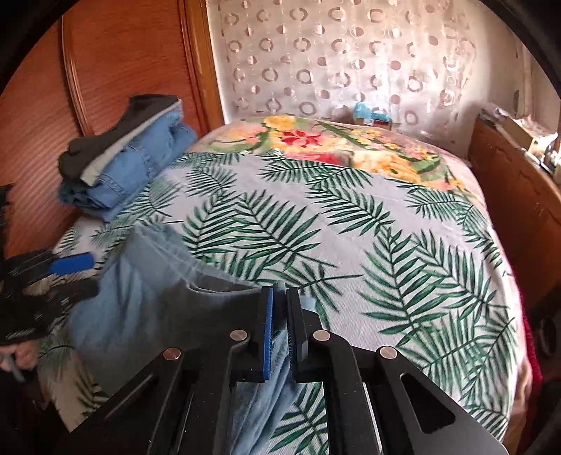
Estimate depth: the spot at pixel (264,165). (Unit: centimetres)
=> 33.7 centimetres
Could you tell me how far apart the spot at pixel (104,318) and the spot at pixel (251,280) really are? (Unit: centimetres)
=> 14.9 centimetres
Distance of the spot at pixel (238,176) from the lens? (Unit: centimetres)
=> 31.8 centimetres
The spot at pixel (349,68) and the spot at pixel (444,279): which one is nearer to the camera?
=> The spot at pixel (444,279)
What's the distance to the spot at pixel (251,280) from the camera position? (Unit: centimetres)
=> 19.5 centimetres
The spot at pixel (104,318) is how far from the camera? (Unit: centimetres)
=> 14.9 centimetres
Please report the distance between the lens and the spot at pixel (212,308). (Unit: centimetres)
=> 16.6 centimetres
